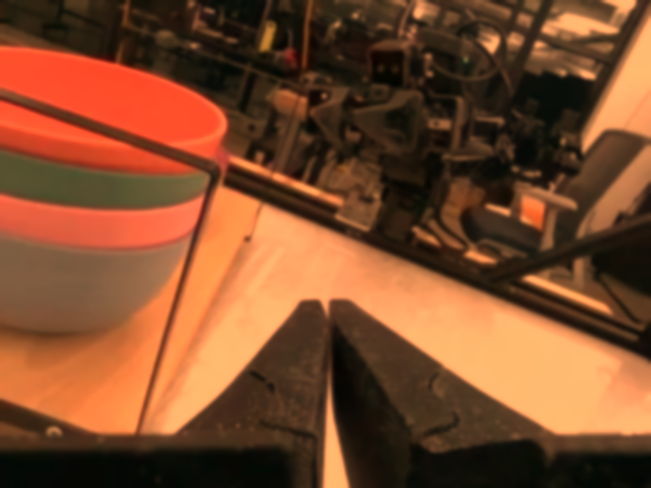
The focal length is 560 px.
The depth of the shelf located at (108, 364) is 28 cm.
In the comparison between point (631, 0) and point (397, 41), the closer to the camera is point (397, 41).
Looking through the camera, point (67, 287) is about 24 cm away.
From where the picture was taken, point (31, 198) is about 21 cm away.
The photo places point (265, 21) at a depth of 385 cm.
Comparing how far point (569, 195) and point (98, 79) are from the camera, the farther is point (569, 195).
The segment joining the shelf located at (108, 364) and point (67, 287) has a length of 6 cm.
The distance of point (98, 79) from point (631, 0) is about 519 cm.
